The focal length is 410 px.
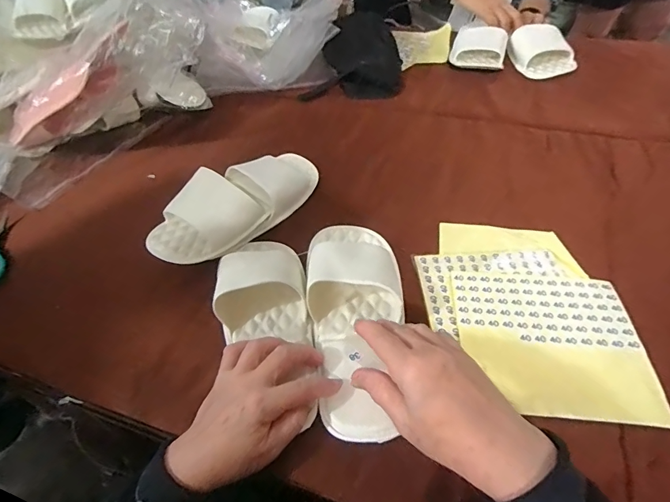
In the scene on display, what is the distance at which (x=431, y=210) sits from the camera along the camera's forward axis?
1.822 feet

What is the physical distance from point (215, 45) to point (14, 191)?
1.445 feet

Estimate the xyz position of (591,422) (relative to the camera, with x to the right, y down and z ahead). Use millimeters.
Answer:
(221, 148, 371)

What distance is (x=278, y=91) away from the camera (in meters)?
0.79

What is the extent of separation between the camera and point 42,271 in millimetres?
515

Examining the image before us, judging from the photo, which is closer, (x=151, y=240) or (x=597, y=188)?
(x=151, y=240)

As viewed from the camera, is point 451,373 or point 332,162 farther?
point 332,162

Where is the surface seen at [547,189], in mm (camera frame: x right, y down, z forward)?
(294, -86, 593)

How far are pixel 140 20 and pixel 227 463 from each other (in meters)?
0.73

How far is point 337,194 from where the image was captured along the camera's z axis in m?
0.57

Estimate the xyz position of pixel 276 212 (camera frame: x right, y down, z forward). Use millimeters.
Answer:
(-78, -51, 536)

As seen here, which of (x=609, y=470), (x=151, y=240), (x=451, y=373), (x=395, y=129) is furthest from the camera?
(x=395, y=129)

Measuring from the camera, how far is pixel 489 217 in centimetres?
55.3

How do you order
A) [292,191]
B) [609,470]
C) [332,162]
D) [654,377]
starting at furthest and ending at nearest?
1. [332,162]
2. [292,191]
3. [654,377]
4. [609,470]

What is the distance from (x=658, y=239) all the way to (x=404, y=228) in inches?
11.93

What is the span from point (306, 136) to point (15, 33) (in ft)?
1.87

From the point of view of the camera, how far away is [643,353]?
41.1cm

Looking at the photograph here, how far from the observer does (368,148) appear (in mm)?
648

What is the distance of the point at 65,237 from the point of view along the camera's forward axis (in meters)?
0.55

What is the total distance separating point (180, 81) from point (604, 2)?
173.1cm

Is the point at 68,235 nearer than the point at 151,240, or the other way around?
the point at 151,240

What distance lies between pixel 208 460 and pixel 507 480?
21.2 cm

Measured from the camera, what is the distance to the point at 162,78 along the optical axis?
64.7 cm
